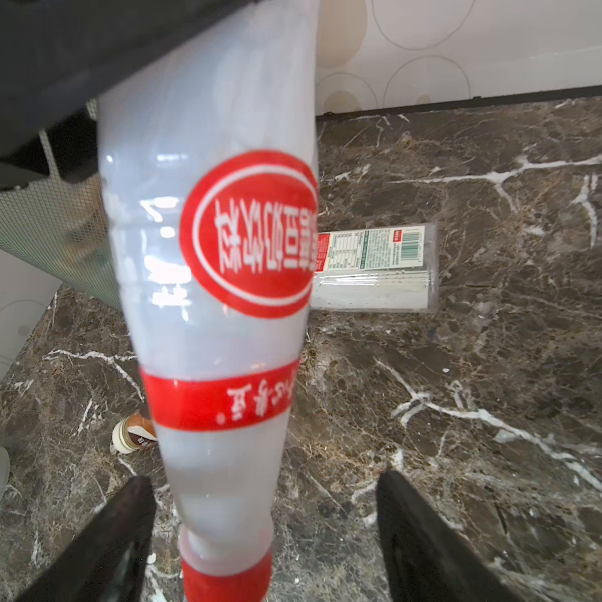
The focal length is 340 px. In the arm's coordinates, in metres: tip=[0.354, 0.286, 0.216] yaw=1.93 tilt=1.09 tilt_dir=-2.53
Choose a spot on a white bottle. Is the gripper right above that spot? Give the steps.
White bottle: at (217, 324)
Going straight down, the gripper lands at: (265, 490)
Gap right in the picture ~ 0.010 m, after correcting for the viewing angle (in raw pixels, the point is left of the landing spot)
Gap up in the picture ~ 0.026 m
Picture right, in the arm's axes = (cos(yaw), sin(yaw)) = (cos(1.93), sin(1.93)) = (-0.352, 0.936)
Picture up, in the arm's axes = (-sin(yaw), cos(yaw)) = (-0.936, -0.352)
Move = gap right * picture right + gap up * picture up = 0.010 * (-0.352, 0.936) + 0.026 * (-0.936, -0.352) = (-0.028, 0.000) m
New position = tip + move = (0.354, 0.286) + (-0.028, 0.000) = (0.326, 0.286) m
Distance to move = sqrt((-0.028)**2 + 0.000**2) = 0.028 m
Lined up (within 0.02 m)? 0.028 >= 0.02, so no
